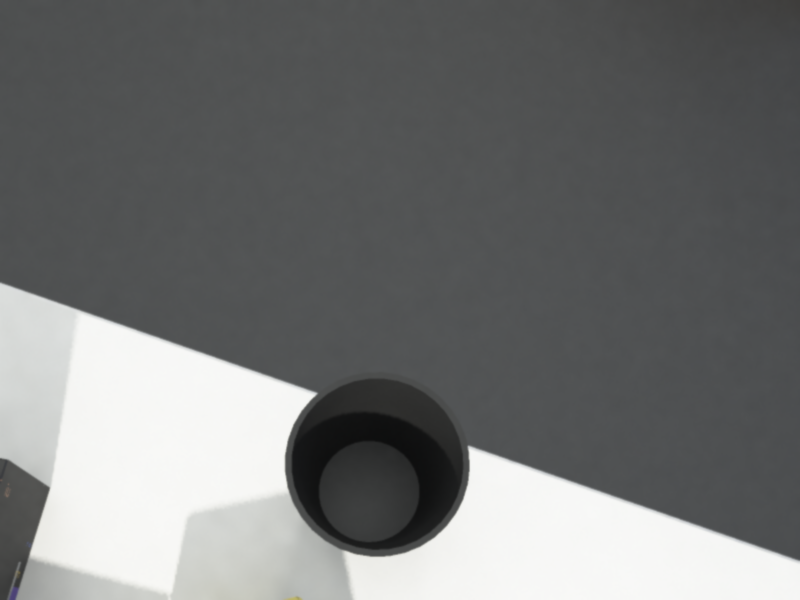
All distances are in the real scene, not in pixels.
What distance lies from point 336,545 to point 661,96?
1.177m

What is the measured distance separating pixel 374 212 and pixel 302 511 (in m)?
0.938

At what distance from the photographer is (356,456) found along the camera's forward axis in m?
0.506

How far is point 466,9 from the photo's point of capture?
4.808 feet

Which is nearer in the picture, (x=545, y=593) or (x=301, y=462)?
(x=301, y=462)

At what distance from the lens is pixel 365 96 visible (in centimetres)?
139.7

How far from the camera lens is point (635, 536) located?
19.97 inches

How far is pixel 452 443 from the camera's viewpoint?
1.462 ft

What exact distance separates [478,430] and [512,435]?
44 mm

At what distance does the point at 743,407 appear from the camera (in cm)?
127.4

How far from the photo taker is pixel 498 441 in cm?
123.2

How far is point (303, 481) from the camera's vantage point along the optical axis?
1.489 feet

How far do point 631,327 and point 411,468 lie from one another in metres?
0.854

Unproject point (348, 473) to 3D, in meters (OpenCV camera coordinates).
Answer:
(-0.027, 0.090, 0.503)

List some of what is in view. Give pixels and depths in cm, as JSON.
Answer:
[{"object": "cup", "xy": [377, 464], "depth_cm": 50.6}]

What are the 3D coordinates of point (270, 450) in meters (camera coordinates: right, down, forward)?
(-0.068, 0.079, 0.508)

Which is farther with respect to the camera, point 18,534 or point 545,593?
point 545,593

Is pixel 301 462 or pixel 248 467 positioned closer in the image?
pixel 301 462
